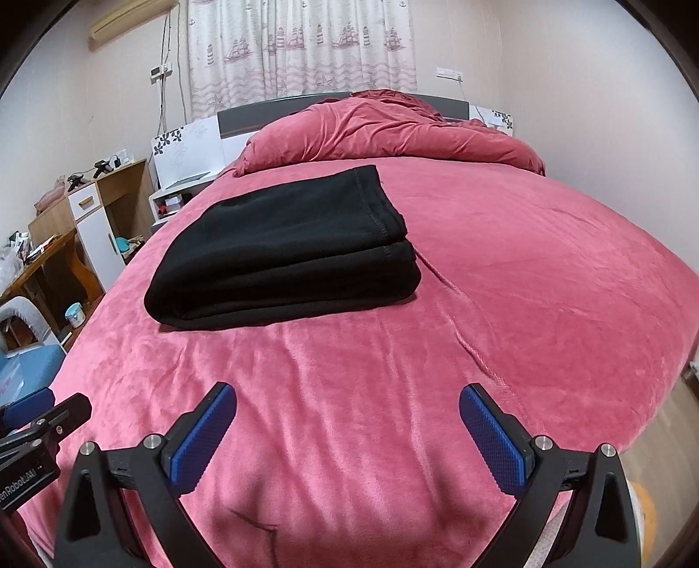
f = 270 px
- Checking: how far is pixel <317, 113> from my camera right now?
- 40.0 inches
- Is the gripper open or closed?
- It is open.
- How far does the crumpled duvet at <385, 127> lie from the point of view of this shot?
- 40.1 inches
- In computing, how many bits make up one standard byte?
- Eight bits
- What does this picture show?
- A bedroom seen from a robot's or hand-held gripper's camera, with a folded black cloth lying on a bed with pink covers.
